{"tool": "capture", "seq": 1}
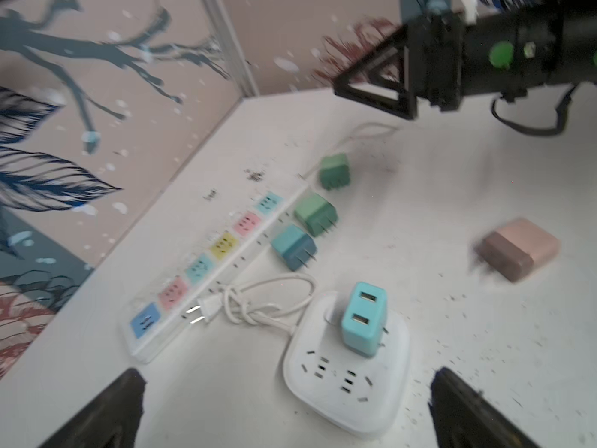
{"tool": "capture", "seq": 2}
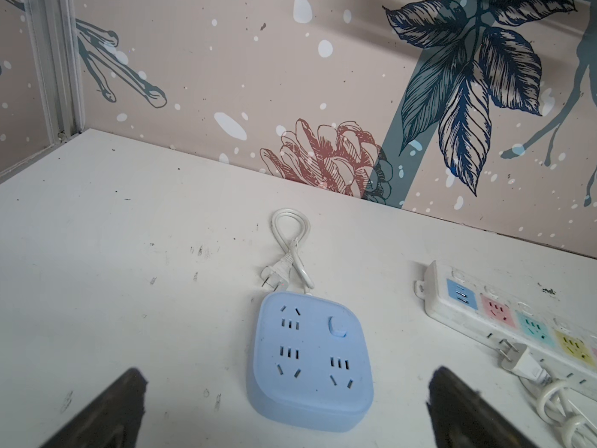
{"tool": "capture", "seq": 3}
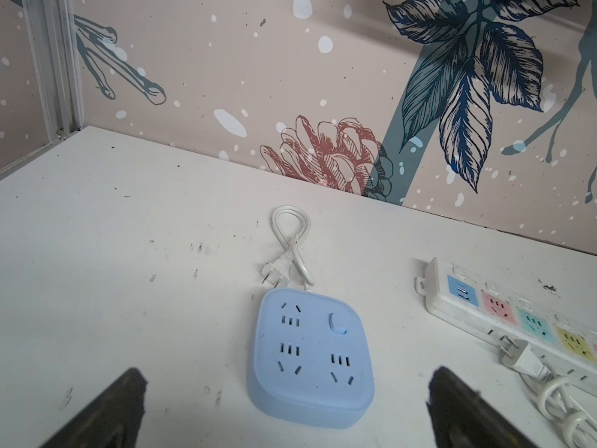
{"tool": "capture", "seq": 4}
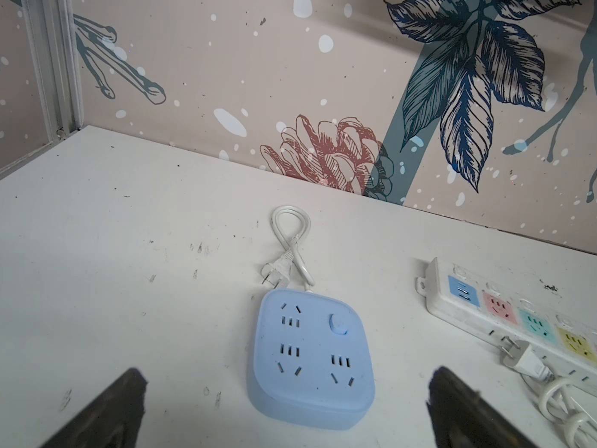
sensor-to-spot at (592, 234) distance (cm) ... 67
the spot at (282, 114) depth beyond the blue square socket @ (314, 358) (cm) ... 28
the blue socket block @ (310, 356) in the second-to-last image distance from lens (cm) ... 23
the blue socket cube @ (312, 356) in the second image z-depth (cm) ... 23
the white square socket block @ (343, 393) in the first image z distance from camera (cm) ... 24
